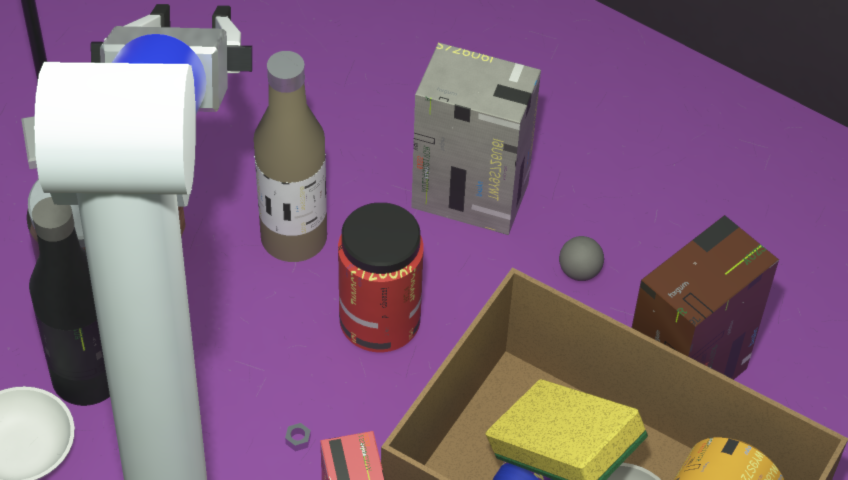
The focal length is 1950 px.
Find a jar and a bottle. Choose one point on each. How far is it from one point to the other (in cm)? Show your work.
Jar: pixel (380, 277), depth ≈ 158.7 cm
Bottle: pixel (290, 166), depth ≈ 162.3 cm
Difference in the image plane ≈ 11.9 cm
Depth difference = 162.3 - 158.7 = 3.6 cm
Straight-line distance = √(difference in the image plane² + depth difference²) = √(11.9² + 3.6²) = 12.4 cm
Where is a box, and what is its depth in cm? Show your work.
Pixel: (709, 298)
Edges: (680, 351), (741, 229)
Apparent size = √((741 - 680)² + (351 - 229)²) = 136 px
Real size ≈ 11.2 cm
Depth = focal length × real size / apparent size = 1950 × 11.2 / 136 = 160.6 cm
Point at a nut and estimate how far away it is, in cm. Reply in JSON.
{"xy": [297, 443], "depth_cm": 161.3}
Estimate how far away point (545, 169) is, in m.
1.804
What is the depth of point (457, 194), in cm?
173.4
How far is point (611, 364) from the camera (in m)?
1.603
